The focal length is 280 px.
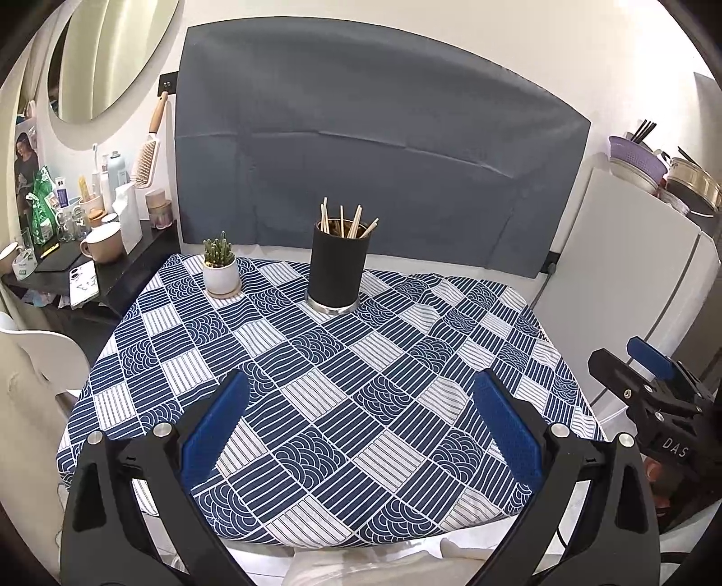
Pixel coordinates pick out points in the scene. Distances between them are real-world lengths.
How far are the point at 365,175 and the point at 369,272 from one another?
0.24 m

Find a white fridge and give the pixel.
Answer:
(631, 288)

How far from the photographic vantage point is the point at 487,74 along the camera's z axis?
470mm

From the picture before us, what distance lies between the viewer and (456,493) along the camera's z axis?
0.944 feet

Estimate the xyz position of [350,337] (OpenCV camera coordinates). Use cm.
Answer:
(-1.7, 8.1, 50.7)

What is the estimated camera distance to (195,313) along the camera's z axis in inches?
18.67

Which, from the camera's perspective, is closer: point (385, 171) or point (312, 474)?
point (312, 474)

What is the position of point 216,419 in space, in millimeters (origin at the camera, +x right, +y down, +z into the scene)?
(-49, 43, 78)

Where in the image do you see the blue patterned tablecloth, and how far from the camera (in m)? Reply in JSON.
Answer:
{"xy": [316, 383], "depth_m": 0.411}

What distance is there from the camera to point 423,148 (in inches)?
23.47

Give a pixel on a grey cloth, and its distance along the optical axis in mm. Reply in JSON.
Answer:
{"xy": [361, 148], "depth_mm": 588}

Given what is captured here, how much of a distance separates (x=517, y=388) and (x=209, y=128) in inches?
35.11

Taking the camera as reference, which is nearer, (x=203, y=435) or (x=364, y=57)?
(x=203, y=435)

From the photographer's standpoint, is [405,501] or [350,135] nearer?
[405,501]

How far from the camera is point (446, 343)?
522 mm

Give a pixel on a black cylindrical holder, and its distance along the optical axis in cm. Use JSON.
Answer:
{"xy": [336, 268], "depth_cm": 50.1}

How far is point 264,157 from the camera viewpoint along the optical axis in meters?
0.58

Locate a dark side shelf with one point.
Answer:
(113, 277)

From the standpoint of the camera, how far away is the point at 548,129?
1.810 ft

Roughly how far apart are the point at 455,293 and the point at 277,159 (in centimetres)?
55.4

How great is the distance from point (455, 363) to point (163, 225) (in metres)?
0.77

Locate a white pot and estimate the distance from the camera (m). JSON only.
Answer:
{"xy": [222, 272], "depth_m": 0.493}

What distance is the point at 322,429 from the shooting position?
1.142 ft
